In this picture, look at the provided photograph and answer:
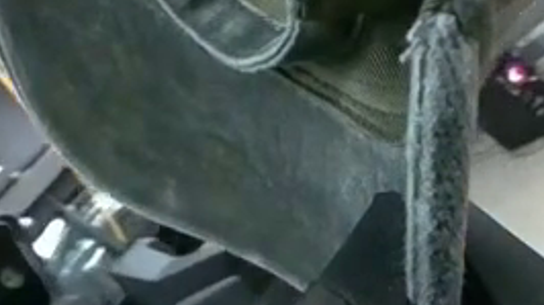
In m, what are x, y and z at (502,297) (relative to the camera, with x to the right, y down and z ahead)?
(0.025, 0.016, 0.069)

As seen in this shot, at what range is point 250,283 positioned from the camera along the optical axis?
217mm

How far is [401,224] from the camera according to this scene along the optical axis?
0.298 ft

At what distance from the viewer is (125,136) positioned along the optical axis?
0.585ft

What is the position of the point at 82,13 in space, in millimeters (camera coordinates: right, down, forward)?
(-45, -34, 169)

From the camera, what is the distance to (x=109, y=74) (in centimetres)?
17.4

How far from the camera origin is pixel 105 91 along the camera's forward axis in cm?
17.5

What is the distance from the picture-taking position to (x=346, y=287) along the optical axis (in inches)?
2.86

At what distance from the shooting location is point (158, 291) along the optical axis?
0.871 ft

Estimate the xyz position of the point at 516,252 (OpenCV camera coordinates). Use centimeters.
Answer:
(3.0, 1.2, 7.9)

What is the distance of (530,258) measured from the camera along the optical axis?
0.253 feet

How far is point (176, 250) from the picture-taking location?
0.907 ft
